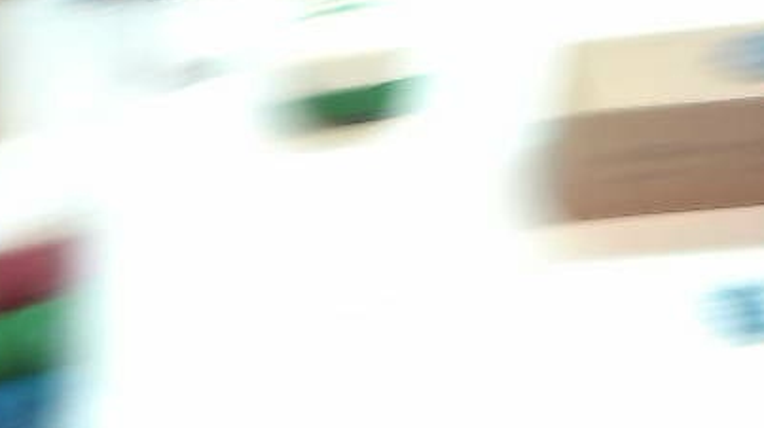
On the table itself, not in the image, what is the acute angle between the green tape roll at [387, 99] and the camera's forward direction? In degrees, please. 87
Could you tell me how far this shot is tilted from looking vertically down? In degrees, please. 47
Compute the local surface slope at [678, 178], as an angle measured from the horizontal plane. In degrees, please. 88
